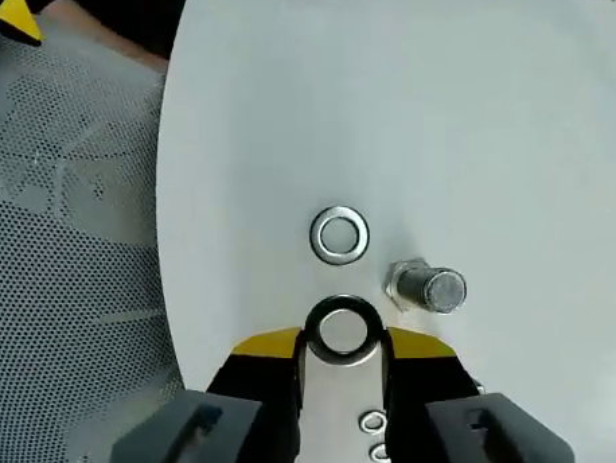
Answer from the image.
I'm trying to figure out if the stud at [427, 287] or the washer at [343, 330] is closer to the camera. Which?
The stud.
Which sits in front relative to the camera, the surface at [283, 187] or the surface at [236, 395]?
The surface at [236, 395].
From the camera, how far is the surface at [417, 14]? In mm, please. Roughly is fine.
About 193 mm.
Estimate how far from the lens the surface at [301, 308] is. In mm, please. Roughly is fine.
About 174 mm.
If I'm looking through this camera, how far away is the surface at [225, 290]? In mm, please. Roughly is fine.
About 181 mm.
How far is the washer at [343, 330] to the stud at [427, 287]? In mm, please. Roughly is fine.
About 81 mm.
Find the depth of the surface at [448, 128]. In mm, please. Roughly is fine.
About 176 mm.
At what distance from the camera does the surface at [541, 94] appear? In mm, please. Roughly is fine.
About 168 mm.
